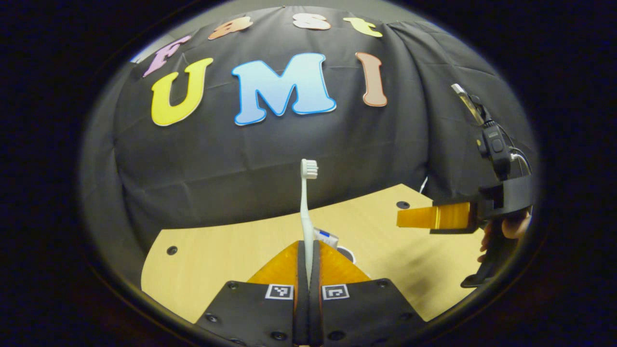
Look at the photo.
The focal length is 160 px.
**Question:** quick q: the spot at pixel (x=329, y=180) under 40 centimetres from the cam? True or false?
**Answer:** false

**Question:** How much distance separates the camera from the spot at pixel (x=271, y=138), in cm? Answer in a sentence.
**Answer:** The spot at pixel (x=271, y=138) is at a depth of 64.7 centimetres.

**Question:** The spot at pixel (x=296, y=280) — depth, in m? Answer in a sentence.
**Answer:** The range from the camera to the spot at pixel (x=296, y=280) is 0.065 metres.

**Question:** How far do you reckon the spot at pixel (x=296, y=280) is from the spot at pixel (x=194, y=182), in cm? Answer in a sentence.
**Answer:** Taking depth into account, the spot at pixel (x=296, y=280) and the spot at pixel (x=194, y=182) are 78.4 centimetres apart.

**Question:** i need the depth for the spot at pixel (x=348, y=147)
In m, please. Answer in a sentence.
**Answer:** The spot at pixel (x=348, y=147) appears at a camera distance of 0.715 metres.

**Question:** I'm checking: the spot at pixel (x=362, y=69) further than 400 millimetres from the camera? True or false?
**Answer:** true

